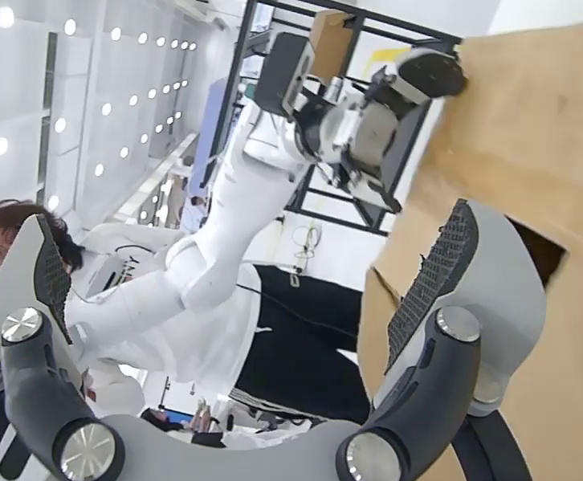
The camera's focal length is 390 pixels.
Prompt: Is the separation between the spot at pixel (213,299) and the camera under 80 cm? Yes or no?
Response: Yes.

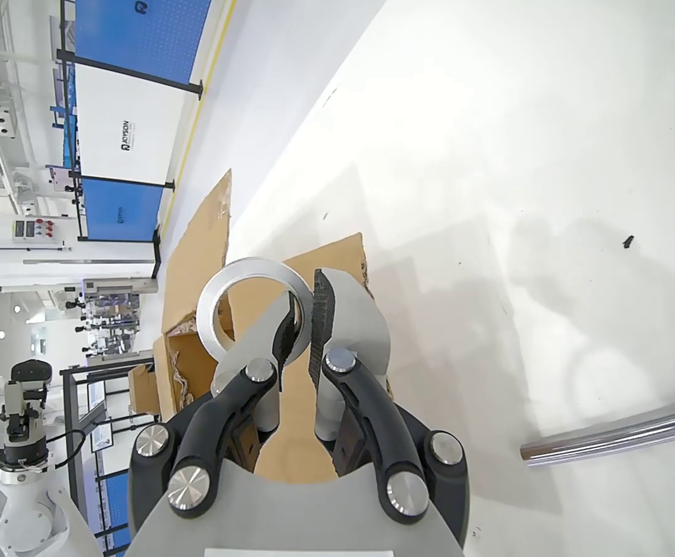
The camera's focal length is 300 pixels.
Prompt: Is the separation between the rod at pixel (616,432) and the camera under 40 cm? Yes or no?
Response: Yes.

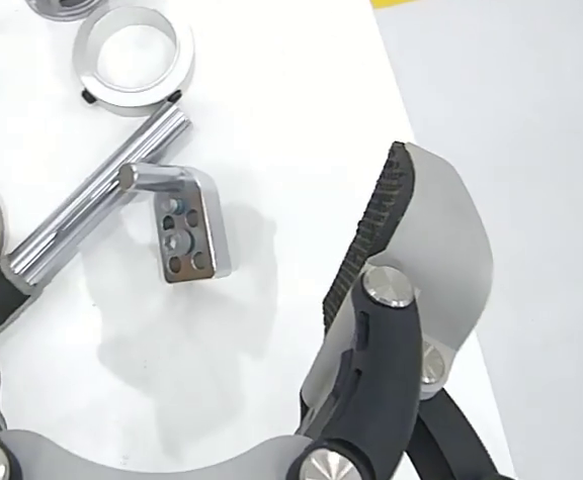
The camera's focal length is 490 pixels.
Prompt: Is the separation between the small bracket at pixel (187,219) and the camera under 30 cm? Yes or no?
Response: Yes.

